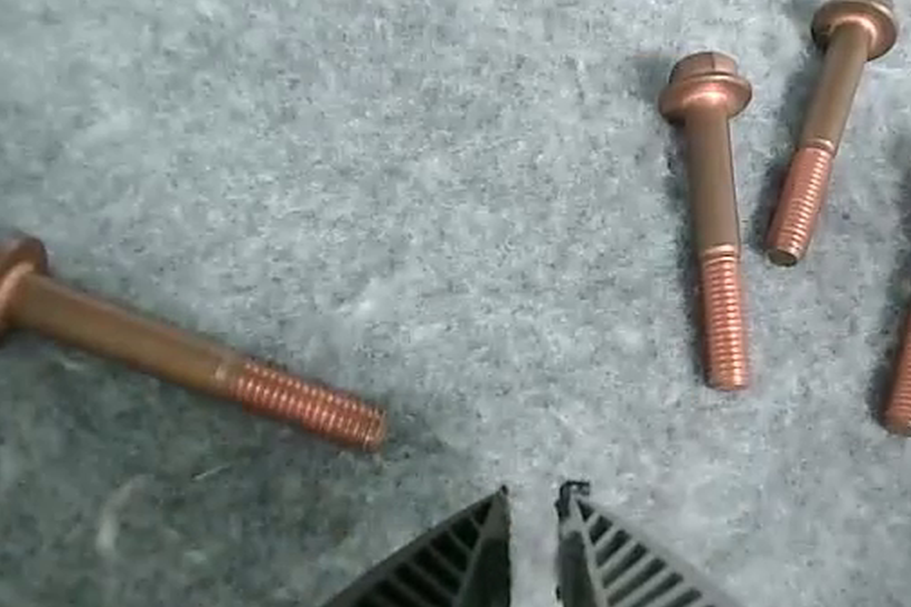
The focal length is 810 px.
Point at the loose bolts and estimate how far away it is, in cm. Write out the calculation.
Pixel: (713, 205)
Edges: (701, 365), (705, 53)
Span in pixels = √((705 - 701)² + (365 - 53)²) = 312 px
Physical span ≈ 7.1 cm
Depth = focal length × physical span / span in pixels = 810 × 7.1 / 312 = 18.4 cm
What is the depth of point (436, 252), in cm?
16.4
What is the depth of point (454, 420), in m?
0.157
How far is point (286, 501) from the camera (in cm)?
14.6
